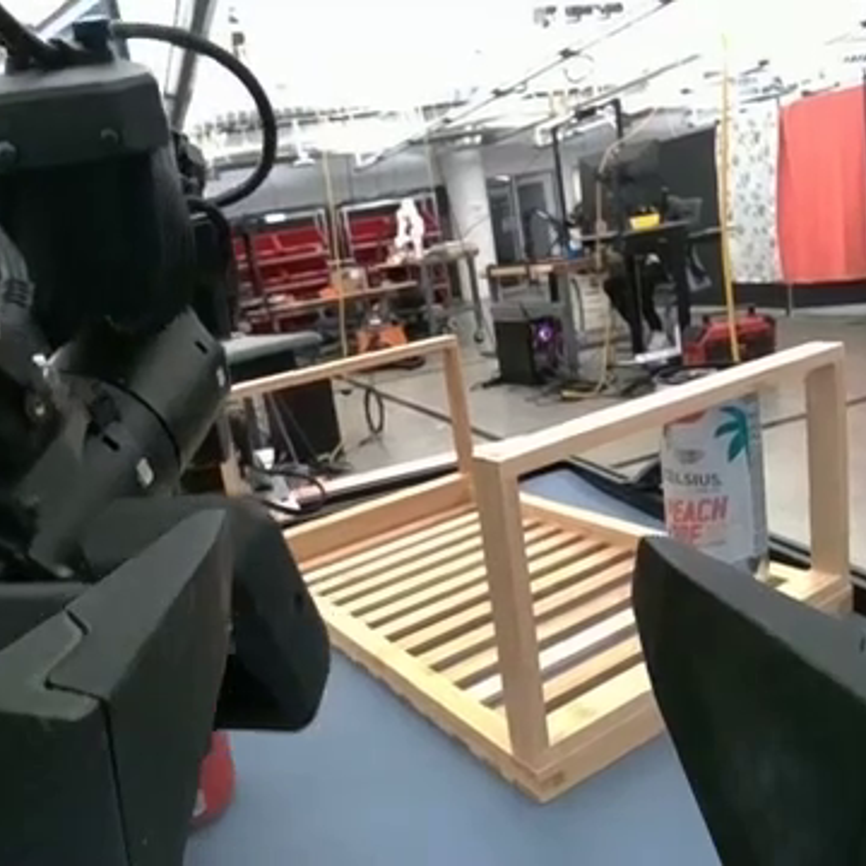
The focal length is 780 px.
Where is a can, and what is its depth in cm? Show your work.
Location: (710, 446)
Opposite edges: (662, 490), (763, 483)
Apparent size = sqrt((763 - 662)^2 + (490 - 483)^2) = 101 px
Actual size ≈ 5.9 cm
Distance from the camera = focal length * actual size / apparent size = 780 * 5.9 / 101 = 45.6 cm
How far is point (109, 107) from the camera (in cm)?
20.4
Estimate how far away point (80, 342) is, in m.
0.227
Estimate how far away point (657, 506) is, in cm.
66.8
